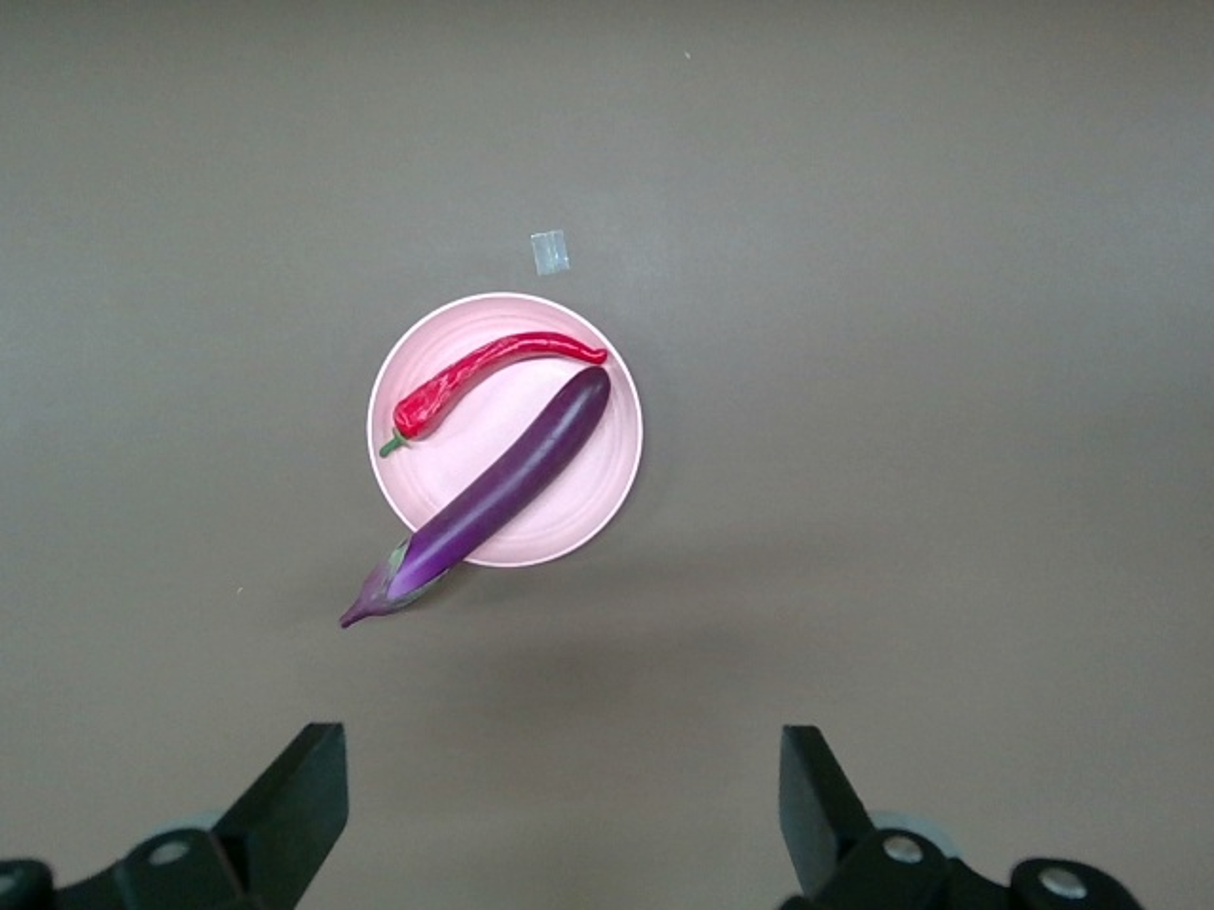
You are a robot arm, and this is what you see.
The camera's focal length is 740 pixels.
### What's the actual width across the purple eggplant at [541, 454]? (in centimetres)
About 3.7 cm.

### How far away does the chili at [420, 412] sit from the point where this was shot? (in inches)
Somewhere near 20.8 in.

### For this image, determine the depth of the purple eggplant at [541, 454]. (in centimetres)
51.7 cm, roughly.

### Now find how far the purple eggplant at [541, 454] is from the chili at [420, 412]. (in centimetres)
Looks like 9.4 cm.

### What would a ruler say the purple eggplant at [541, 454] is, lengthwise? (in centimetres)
I make the purple eggplant at [541, 454] about 23.2 cm.

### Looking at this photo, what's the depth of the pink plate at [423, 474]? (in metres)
About 0.550 m from the camera.

